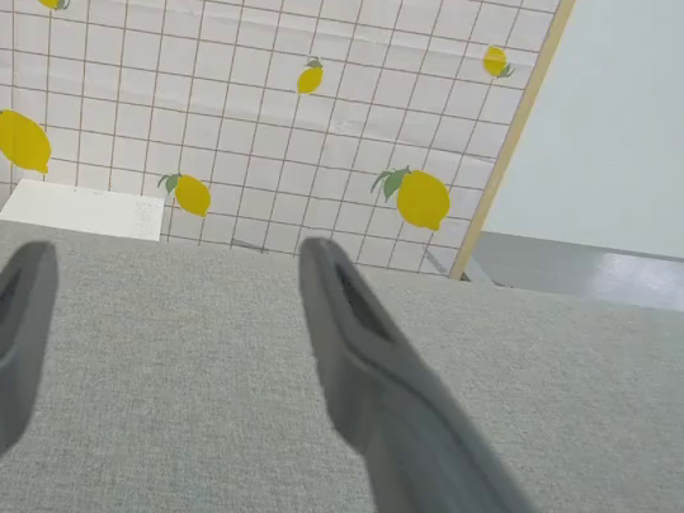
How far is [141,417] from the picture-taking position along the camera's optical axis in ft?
0.837

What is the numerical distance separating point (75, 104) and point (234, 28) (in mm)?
237

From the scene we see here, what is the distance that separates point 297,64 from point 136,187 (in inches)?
11.19

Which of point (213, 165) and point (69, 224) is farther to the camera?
point (213, 165)

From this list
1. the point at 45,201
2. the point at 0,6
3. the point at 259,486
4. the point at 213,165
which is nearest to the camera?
the point at 259,486

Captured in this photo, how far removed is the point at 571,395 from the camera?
364 millimetres

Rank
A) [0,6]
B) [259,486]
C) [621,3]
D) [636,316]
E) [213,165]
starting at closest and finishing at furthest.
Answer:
[259,486] < [636,316] < [0,6] < [213,165] < [621,3]

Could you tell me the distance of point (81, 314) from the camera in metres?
0.301

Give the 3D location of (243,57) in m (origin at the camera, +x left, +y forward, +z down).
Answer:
(0.125, 0.801, -0.261)

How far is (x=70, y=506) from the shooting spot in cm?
21.0

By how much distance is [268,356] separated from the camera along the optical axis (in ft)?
1.033

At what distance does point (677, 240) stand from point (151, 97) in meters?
1.001

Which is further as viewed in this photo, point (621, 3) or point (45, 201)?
point (621, 3)

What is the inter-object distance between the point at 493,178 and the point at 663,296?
49.9 centimetres

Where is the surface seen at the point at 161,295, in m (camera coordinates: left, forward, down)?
(0.099, 0.339, 0.022)

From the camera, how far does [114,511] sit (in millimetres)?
215

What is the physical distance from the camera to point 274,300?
368 mm

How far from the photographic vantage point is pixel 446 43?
2.791 ft

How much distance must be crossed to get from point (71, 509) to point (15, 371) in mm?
160

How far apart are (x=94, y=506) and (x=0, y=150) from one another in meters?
0.736

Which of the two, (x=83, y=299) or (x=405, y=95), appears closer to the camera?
(x=83, y=299)

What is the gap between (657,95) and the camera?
3.791 feet

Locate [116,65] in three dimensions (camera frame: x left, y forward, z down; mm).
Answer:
(290, 767, -254)
